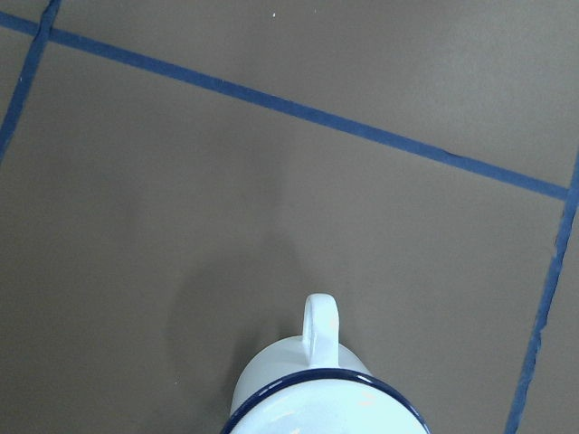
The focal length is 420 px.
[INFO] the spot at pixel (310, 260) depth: 12 inches
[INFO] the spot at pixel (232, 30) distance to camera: 12 inches
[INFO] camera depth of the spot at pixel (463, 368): 12 inches
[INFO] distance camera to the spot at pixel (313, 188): 12 inches
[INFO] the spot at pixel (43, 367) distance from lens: 11 inches
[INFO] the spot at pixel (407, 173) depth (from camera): 12 inches
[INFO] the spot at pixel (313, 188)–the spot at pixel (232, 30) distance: 5 inches
